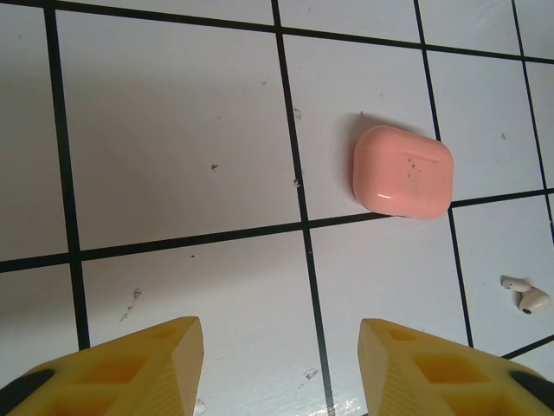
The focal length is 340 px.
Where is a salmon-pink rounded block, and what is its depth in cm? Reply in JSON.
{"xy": [402, 171], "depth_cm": 16.9}
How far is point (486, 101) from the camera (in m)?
0.23
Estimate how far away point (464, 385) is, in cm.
6.0
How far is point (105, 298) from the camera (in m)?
0.13
